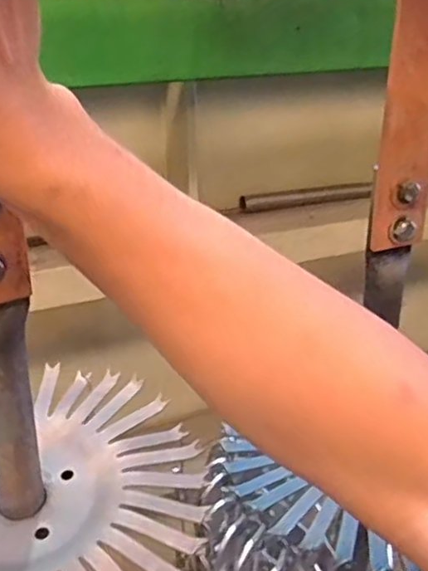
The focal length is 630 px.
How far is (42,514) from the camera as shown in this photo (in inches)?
14.44

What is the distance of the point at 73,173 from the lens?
22.3cm

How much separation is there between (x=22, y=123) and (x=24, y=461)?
20.4cm

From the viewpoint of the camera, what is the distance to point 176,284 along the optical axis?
0.771ft

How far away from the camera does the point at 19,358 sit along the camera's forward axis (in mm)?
325

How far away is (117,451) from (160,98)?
1.495ft

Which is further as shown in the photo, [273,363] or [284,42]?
[284,42]

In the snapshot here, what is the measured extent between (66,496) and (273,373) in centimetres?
19.0

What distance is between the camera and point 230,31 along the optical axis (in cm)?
55.0

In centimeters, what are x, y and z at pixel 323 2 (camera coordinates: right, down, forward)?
(10.1, -26.1, 55.4)

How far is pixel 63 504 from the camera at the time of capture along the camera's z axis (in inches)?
14.62

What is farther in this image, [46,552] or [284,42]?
[284,42]

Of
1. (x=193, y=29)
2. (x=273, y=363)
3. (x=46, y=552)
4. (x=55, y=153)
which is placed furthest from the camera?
(x=193, y=29)

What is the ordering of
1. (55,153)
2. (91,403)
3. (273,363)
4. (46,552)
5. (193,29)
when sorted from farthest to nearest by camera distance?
(193,29) > (91,403) > (46,552) > (273,363) > (55,153)

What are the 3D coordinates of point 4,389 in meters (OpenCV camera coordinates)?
(-0.106, 0.052, 0.324)

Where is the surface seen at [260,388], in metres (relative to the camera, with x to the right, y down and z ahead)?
(0.018, 0.039, 0.247)

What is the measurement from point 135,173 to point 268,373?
9.1 centimetres

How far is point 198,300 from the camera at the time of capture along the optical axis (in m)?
0.237

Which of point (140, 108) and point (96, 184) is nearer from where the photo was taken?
point (96, 184)

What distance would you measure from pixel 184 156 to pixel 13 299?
16.67 inches

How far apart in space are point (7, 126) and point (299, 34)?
435 mm

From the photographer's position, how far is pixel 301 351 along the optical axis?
0.244 meters

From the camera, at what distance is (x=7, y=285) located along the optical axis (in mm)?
301
